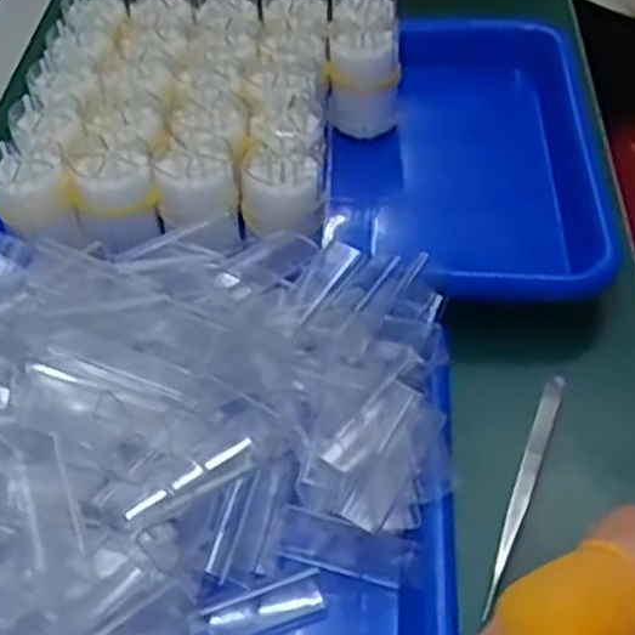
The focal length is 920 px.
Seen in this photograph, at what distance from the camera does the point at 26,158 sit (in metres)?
0.467

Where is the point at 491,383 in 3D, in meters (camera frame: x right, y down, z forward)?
(0.085, 0.032, 0.455)

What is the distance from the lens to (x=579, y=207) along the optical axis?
514mm

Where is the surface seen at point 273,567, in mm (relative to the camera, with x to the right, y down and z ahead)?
(-17, 100, 364)

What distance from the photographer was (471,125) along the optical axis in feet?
2.014

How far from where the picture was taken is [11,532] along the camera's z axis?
338mm

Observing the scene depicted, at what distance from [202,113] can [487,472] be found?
0.787 ft

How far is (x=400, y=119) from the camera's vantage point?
585 mm

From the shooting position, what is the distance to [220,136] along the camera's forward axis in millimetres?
481

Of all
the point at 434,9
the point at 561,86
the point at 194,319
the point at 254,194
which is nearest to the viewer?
the point at 194,319

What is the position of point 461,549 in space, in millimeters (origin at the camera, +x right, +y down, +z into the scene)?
(64, 103, 406)

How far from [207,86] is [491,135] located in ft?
0.650

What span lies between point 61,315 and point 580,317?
24.9 centimetres

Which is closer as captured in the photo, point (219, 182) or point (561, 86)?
point (219, 182)

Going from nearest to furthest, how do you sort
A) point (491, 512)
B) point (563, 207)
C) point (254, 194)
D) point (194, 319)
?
1. point (194, 319)
2. point (491, 512)
3. point (254, 194)
4. point (563, 207)

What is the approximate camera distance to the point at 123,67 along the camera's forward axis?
53.4cm

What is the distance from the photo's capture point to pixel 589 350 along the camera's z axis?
456 millimetres

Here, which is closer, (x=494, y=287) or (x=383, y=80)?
(x=494, y=287)

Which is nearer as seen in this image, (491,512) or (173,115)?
(491,512)

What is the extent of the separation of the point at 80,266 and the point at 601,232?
0.272m

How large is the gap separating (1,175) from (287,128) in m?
0.147

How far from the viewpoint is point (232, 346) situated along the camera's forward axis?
1.235 ft

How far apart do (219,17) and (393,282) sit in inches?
9.67
